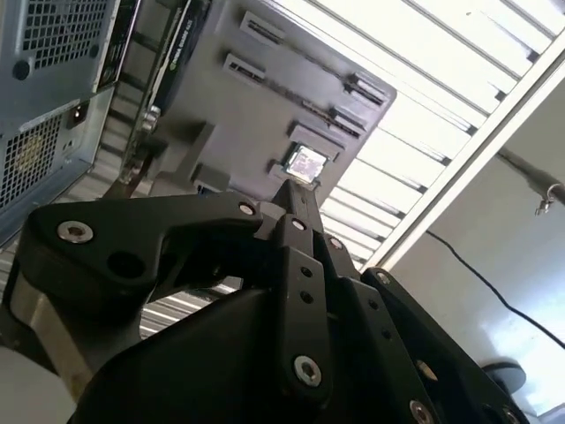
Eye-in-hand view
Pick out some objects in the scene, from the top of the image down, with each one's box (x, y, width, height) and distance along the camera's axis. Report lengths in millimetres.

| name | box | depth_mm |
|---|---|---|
| gray metal computer case | [0, 0, 139, 246] | 230 |
| silver CPU chip | [285, 146, 43, 38] | 357 |

